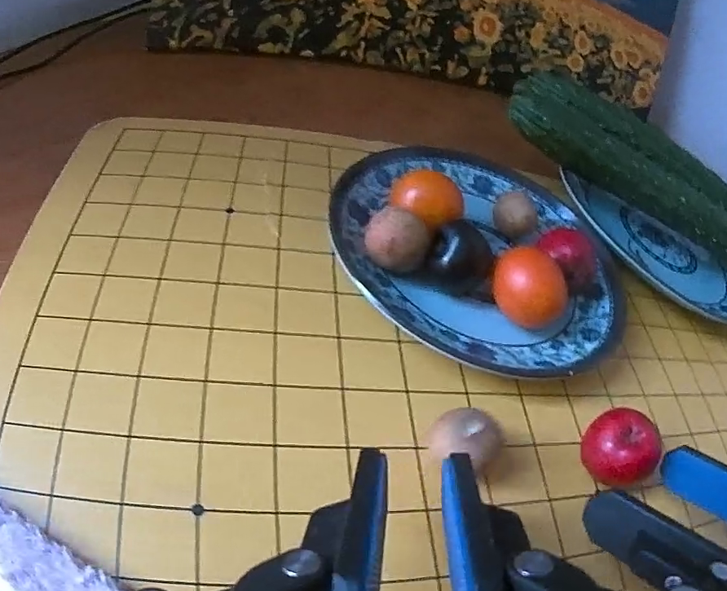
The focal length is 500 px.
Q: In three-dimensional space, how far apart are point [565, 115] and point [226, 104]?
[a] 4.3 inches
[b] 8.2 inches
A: [b]
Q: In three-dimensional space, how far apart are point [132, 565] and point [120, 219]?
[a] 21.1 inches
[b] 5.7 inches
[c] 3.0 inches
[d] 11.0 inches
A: [b]
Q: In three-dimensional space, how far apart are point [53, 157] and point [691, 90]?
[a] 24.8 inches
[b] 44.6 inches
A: [a]
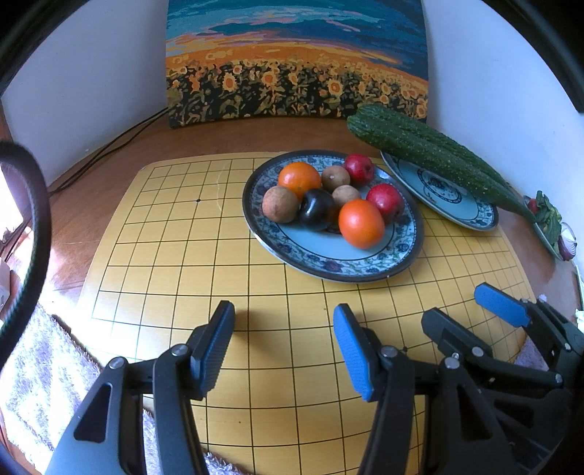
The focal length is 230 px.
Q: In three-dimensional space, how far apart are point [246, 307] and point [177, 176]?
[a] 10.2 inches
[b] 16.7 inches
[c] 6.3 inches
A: [c]
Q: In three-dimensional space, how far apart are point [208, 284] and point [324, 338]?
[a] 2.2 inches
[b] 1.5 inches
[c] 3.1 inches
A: [c]
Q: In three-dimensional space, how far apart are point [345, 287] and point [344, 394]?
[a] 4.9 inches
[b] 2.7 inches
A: [b]
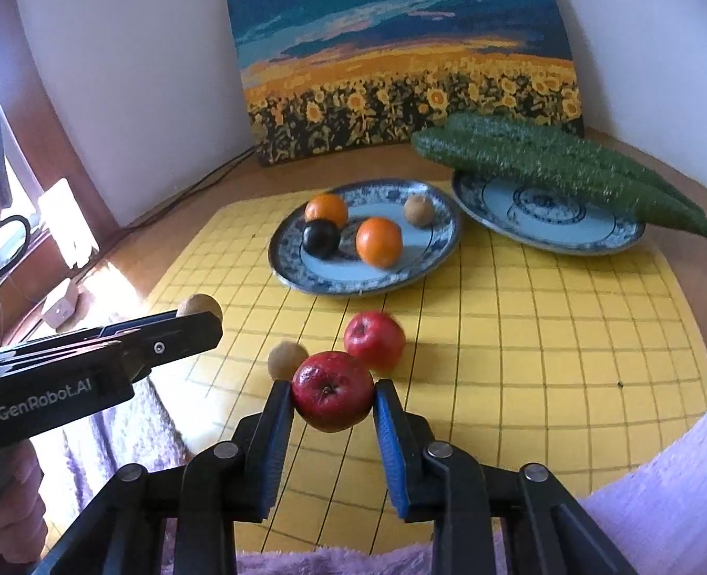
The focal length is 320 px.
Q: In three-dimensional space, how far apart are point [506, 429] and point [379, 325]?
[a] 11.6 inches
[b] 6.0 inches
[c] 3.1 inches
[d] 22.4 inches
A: [c]
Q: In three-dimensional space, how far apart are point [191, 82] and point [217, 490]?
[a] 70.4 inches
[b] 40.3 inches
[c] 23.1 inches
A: [c]
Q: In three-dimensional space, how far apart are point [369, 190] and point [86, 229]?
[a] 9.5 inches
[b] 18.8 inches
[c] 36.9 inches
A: [b]
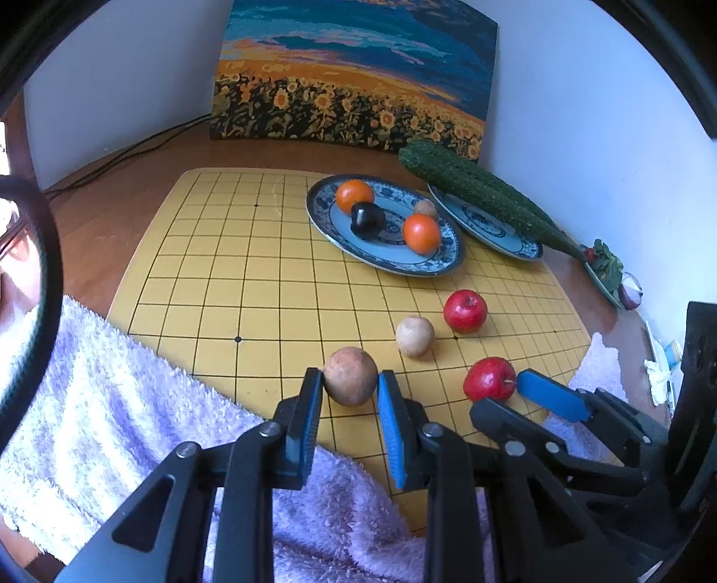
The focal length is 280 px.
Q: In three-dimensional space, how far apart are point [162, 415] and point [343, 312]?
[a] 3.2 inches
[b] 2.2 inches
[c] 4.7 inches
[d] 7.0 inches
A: [c]
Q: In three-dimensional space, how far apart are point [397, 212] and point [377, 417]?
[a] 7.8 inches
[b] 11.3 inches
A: [a]
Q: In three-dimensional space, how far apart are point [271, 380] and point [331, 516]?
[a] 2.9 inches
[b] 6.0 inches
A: [a]
